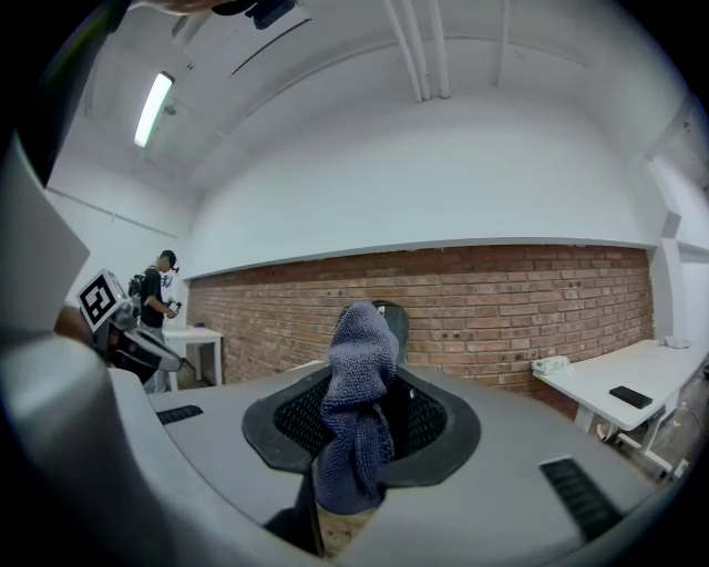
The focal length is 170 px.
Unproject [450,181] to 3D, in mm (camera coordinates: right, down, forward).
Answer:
(477, -544, 765)

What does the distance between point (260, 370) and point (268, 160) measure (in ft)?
7.073

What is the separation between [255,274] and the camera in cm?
140.0

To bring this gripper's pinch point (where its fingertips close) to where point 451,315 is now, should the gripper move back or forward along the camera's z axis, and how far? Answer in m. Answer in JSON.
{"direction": "forward", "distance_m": 0.677}

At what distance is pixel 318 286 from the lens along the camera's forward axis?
1106mm

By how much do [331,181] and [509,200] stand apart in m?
1.080

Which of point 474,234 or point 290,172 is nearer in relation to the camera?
point 474,234

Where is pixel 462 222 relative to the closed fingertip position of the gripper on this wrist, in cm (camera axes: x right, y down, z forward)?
(48.9, -34.0, 60.4)

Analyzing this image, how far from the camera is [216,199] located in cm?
195.6

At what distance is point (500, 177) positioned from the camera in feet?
2.176

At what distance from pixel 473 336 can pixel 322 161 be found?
155.2 centimetres

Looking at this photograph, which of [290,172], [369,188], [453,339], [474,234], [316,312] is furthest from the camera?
[290,172]

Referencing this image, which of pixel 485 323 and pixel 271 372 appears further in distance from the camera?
pixel 271 372

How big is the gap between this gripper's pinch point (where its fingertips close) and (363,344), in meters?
0.031

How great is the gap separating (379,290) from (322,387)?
87.5cm

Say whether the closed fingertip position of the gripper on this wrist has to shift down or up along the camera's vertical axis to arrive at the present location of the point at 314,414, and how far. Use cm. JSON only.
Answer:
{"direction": "down", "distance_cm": 1.8}

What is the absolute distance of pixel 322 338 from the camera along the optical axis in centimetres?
101.9

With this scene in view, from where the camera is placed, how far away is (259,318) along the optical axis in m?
1.273

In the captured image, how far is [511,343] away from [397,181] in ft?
3.495

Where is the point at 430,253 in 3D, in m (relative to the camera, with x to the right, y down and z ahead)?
(0.378, -0.159, 0.880)

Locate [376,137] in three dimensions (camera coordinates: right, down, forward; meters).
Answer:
(0.105, -1.050, 1.002)

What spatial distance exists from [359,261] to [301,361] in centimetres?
77.3

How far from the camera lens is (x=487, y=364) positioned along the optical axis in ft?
2.176

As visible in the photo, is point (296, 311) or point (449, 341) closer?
point (449, 341)

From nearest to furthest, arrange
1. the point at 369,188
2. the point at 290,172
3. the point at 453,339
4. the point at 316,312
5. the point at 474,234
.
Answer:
the point at 474,234 < the point at 453,339 < the point at 369,188 < the point at 316,312 < the point at 290,172

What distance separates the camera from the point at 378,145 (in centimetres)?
98.0

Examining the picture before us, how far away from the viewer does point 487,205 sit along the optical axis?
673mm
